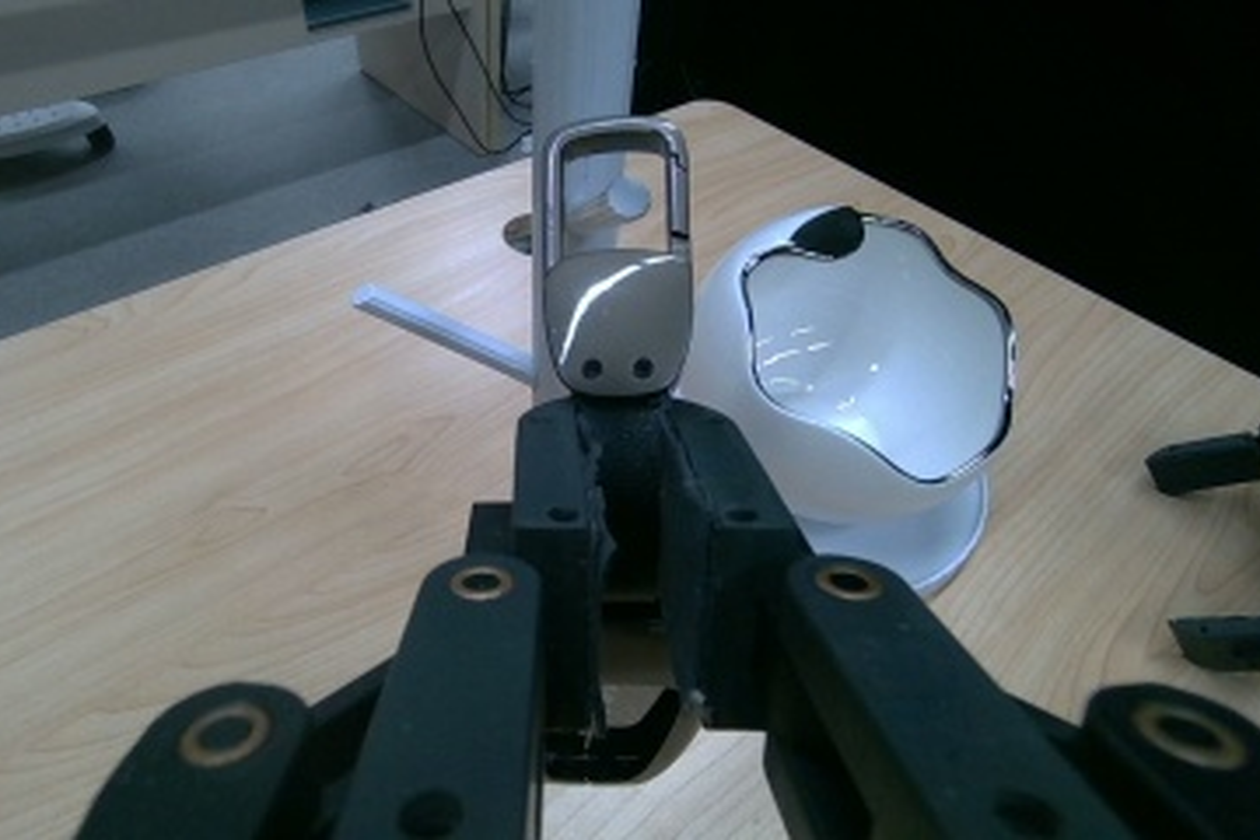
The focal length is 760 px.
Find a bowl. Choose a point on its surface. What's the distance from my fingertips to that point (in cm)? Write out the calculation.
Where the fingertips would meet: pixel (611, 463), depth ≈ 11.2 cm
Bowl: pixel (855, 341), depth ≈ 35.7 cm
Forward = object depth - fingertip depth = 35.7 - 11.2 = 24.5 cm
Right of the fingertips ≈ 13.9 cm
Down from the fingertips ≈ -4.3 cm
Total distance = √(forward² + right² + down²) = √(24.5² + 13.9² + (-4.3)²) = 28.5 cm
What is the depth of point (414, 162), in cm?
170.6
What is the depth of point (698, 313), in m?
0.305
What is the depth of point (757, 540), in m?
0.077
